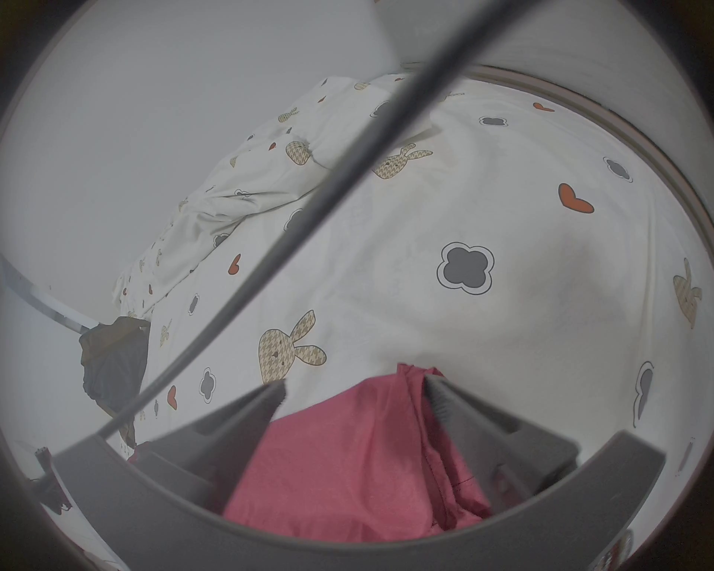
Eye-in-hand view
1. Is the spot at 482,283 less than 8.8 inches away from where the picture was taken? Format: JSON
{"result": true}
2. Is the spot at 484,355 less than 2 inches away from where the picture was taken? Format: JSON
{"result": false}
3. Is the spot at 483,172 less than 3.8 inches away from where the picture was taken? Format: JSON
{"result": false}
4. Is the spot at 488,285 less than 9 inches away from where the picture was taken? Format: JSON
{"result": true}
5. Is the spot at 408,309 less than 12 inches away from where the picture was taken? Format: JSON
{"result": true}
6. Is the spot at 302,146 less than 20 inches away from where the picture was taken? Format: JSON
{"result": true}
